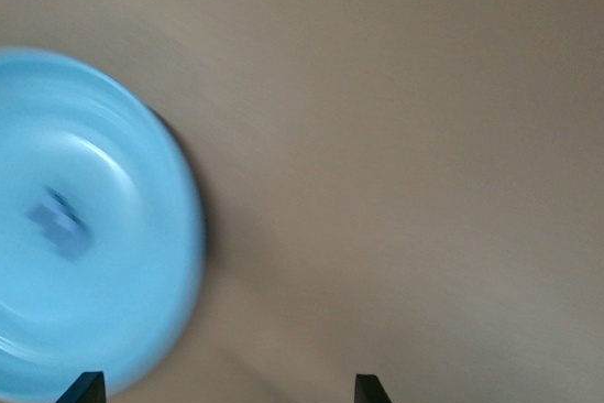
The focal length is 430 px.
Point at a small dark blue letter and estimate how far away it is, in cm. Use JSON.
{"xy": [61, 225], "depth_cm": 25.4}
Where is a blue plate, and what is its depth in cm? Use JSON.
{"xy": [1, 300], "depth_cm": 26.5}
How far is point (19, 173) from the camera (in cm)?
25.7
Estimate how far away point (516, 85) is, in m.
0.231
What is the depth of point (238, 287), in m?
0.254
